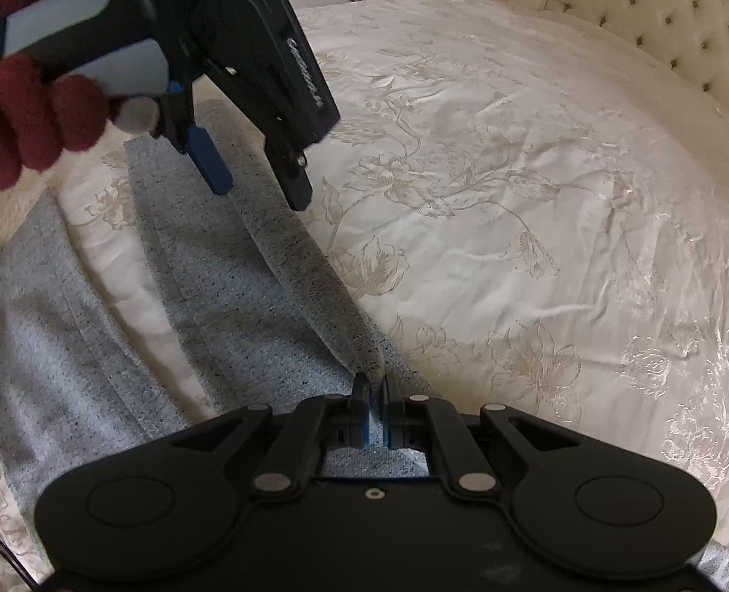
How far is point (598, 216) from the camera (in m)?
0.268

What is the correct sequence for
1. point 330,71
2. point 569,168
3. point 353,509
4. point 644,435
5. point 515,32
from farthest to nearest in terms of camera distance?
point 515,32, point 330,71, point 569,168, point 644,435, point 353,509

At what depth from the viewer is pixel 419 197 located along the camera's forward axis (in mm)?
261

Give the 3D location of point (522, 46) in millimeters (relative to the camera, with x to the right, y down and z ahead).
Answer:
(343, -560, 570)

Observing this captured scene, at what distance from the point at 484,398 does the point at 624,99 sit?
2.426 feet

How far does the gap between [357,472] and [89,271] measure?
0.243m

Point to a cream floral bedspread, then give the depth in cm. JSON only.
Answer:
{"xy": [508, 201], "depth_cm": 26.6}

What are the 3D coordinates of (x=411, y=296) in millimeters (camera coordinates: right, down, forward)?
(29, 0, 212)

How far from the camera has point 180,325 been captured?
17.6 cm

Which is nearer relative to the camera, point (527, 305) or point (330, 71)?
point (527, 305)

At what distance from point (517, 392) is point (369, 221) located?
15.1 cm

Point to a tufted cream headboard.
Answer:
[686,51]

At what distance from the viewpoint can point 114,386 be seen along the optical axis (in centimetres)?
15.7

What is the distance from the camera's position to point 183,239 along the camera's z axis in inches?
7.98

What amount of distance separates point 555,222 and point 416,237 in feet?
0.417

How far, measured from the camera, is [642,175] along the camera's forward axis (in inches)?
12.84

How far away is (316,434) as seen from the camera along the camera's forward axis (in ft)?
0.255

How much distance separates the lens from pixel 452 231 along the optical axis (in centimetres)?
24.3

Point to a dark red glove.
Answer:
(44, 121)

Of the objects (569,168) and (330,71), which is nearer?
(569,168)
